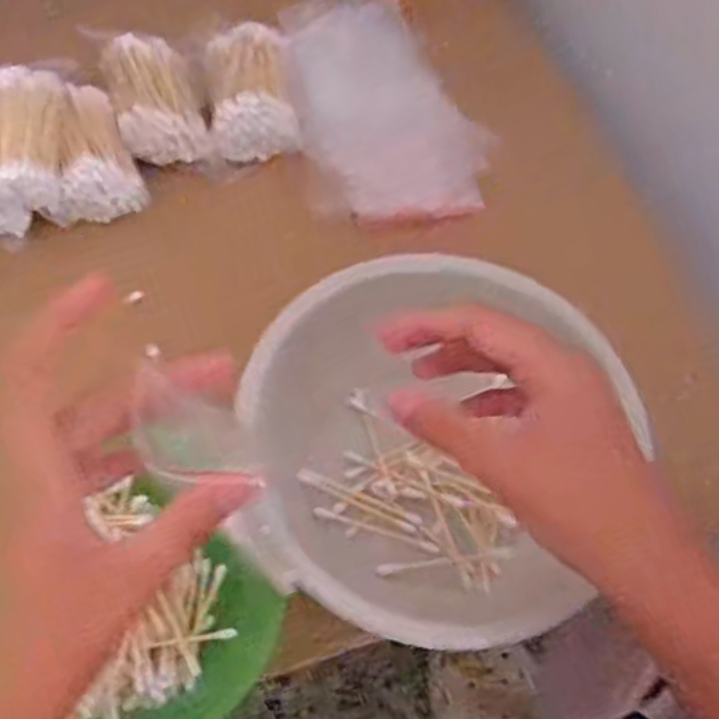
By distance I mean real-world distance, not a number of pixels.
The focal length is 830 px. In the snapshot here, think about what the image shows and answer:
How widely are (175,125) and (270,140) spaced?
0.193 feet

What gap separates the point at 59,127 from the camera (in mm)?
490

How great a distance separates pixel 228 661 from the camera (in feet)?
2.642

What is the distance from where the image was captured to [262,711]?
0.794m

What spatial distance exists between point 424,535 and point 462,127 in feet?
0.905

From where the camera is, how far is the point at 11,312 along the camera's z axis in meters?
0.510

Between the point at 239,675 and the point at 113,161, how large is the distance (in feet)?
1.756

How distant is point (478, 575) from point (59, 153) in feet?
1.098

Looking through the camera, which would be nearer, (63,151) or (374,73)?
(63,151)

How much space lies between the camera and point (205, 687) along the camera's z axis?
2.598ft

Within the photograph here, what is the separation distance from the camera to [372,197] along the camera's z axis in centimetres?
55.8

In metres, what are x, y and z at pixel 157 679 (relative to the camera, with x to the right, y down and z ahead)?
(-0.094, 0.149, 0.361)

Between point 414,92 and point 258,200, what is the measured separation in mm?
121

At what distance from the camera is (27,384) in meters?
0.512

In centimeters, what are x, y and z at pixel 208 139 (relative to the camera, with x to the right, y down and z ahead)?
(-9.6, -13.2, 53.1)

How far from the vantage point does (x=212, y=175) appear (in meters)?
0.538

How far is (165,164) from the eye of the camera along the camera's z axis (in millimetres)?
529

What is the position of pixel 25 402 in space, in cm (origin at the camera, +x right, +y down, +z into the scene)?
(-21.4, 2.7, 51.2)

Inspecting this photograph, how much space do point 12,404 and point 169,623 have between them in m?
0.210
